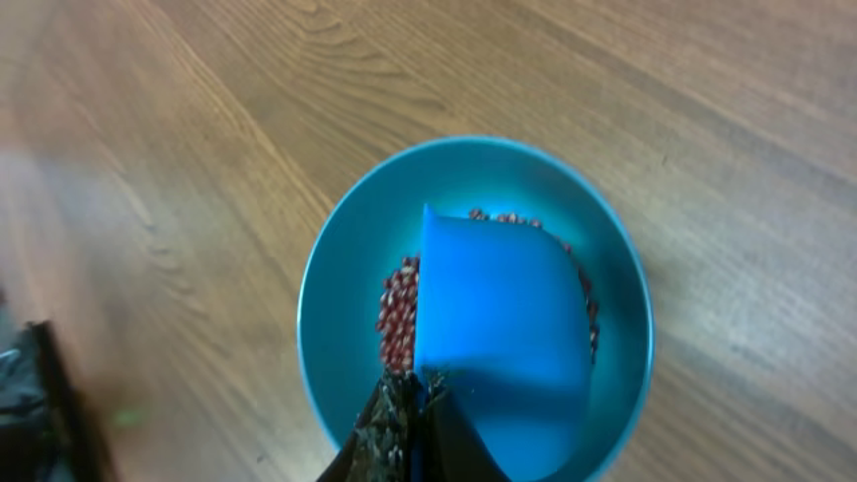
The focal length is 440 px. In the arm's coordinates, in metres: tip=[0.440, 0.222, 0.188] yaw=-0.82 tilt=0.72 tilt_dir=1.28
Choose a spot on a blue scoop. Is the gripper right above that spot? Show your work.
Blue scoop: pixel (501, 309)
Where the gripper would land: (554, 347)
Offset right in the image ~ 0.013 m (as if seen from straight overhead; perspective puts the point's pixel left of the landing spot)
Offset up in the image ~ 0.020 m
Image right, in the arm's axes = (cos(yaw), sin(yaw)) = (cos(-0.82), sin(-0.82)) = (0.682, -0.731)
Image up, in the arm's axes = (-sin(yaw), cos(yaw)) = (0.731, 0.682)
Move = offset right * image right + offset up * image up = 0.013 * (0.682, -0.731) + 0.020 * (0.731, 0.682) = (0.023, 0.004) m
New position = tip + move = (0.440, 0.222) + (0.023, 0.004) = (0.463, 0.226) m
Length of the move = sqrt(0.023**2 + 0.004**2) = 0.023 m
Lined up (within 0.02 m)? 0.023 >= 0.02, so no
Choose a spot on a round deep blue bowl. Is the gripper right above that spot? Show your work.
Round deep blue bowl: pixel (472, 172)
Where the gripper would land: (554, 347)
Offset right in the image ~ -0.027 m
Offset up in the image ~ 0.092 m
Image right, in the arm's axes = (cos(yaw), sin(yaw)) = (cos(-0.82), sin(-0.82)) = (0.682, -0.731)
Image up, in the arm's axes = (-sin(yaw), cos(yaw)) = (0.731, 0.682)
Move = offset right * image right + offset up * image up = -0.027 * (0.682, -0.731) + 0.092 * (0.731, 0.682) = (0.049, 0.082) m
New position = tip + move = (0.440, 0.222) + (0.049, 0.082) = (0.489, 0.304) m
Length of the move = sqrt(0.049**2 + 0.082**2) = 0.096 m
Lined up (within 0.02 m)? 0.096 >= 0.02, so no
